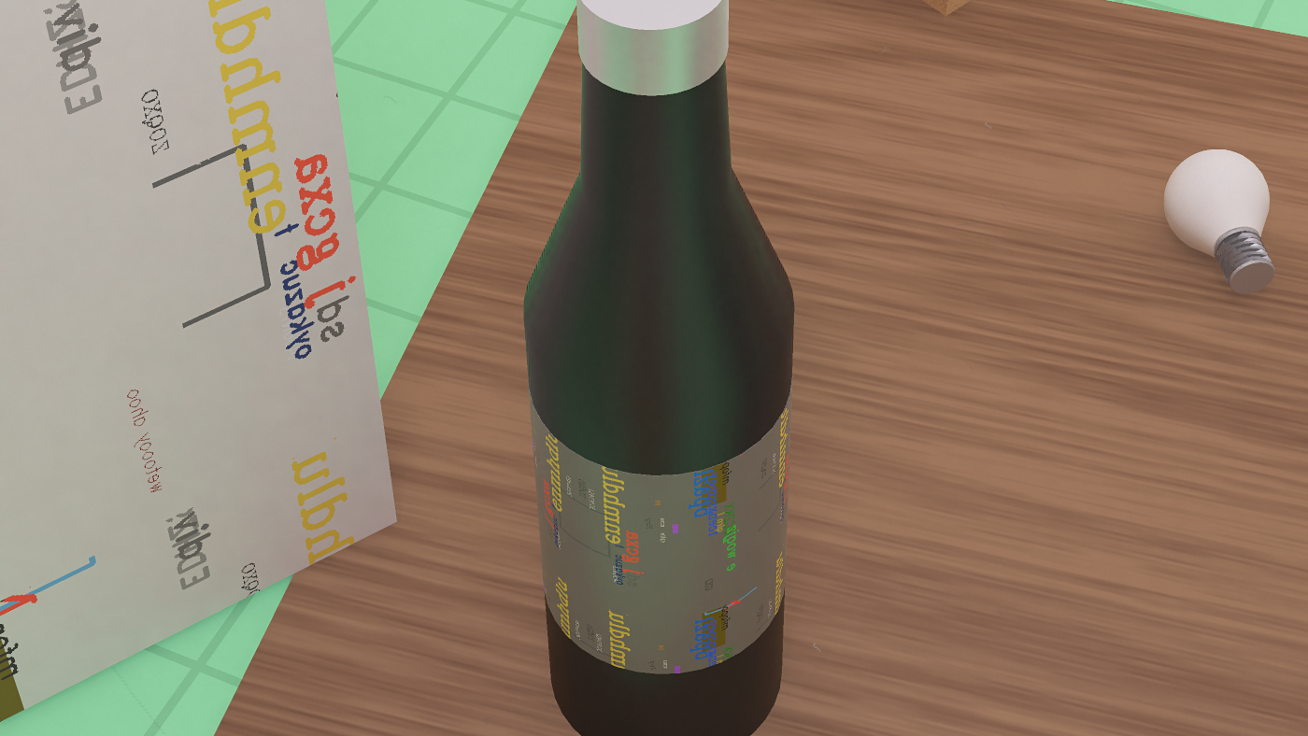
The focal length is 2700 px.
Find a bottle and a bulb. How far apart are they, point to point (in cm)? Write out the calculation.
Bottle: pixel (661, 395), depth ≈ 57.6 cm
Bulb: pixel (1222, 214), depth ≈ 77.4 cm
Gap across the image ≈ 16.9 cm
Depth gap = 77.4 - 57.6 = 19.8 cm
Total distance = √(gap across the image² + depth gap²) = √(16.9² + 19.8²) = 26.0 cm
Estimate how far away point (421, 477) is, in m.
0.74
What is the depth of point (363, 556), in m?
0.73
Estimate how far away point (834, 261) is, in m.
0.80
